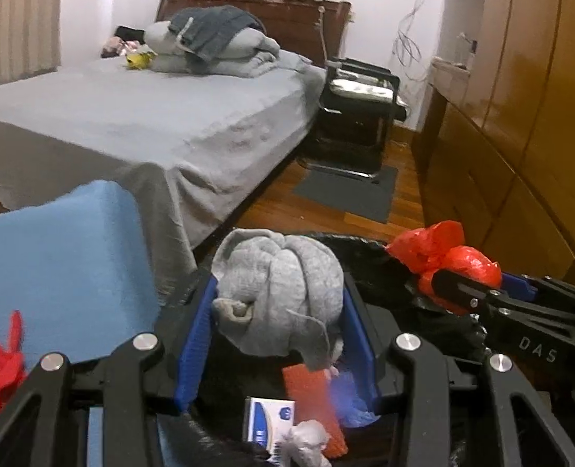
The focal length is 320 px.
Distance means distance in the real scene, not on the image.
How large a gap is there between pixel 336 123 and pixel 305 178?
2.235 ft

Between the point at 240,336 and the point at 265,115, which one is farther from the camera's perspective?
the point at 265,115

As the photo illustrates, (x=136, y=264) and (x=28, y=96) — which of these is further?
(x=28, y=96)

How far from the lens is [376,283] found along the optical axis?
394 mm

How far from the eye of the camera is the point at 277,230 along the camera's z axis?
4.236ft

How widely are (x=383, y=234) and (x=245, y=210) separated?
0.608 meters

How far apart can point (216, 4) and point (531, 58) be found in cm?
254.5

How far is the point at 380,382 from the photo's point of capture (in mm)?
68

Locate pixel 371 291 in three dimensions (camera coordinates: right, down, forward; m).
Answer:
(0.107, 0.074, 0.395)

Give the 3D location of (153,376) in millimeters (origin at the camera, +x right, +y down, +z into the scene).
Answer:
(-31, 35, 67)

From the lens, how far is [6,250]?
293 millimetres

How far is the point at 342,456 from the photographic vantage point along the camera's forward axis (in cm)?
30.5

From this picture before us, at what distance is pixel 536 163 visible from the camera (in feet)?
1.793

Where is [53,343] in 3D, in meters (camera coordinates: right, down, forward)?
(-0.213, 0.108, 0.227)

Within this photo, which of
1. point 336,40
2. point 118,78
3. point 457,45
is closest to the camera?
point 118,78

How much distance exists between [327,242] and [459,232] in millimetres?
217

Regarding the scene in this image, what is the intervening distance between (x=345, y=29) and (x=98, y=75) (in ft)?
5.956

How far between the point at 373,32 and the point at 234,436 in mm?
2578

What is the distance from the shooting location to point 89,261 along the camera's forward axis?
1.051 feet

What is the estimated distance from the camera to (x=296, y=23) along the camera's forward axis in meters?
2.119

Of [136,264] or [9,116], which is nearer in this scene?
[136,264]

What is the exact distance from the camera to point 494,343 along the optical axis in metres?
0.113

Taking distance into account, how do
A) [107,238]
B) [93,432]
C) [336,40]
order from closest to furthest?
[93,432] → [107,238] → [336,40]
